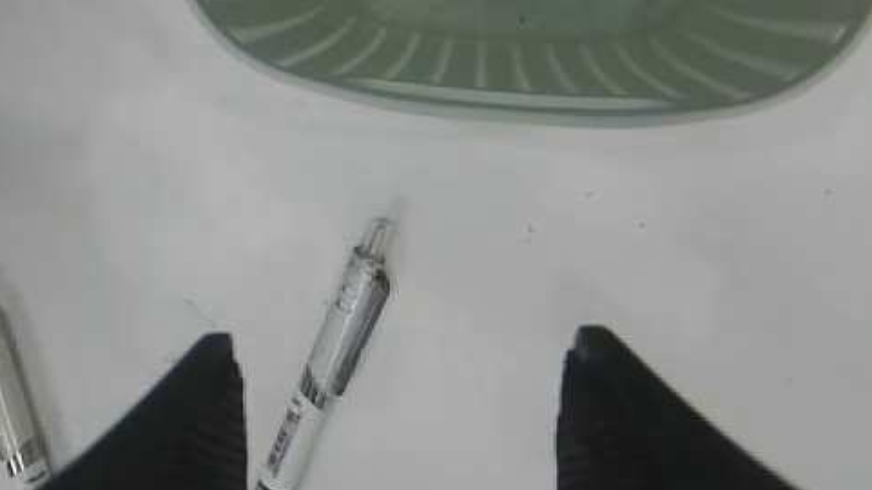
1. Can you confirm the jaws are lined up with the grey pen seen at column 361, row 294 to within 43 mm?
Nope
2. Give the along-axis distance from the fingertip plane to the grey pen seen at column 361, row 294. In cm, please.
Roughly 13.7 cm ahead of the tips.
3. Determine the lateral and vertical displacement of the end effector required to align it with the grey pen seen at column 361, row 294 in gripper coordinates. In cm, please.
Go 0.8 cm left and 7.8 cm down.
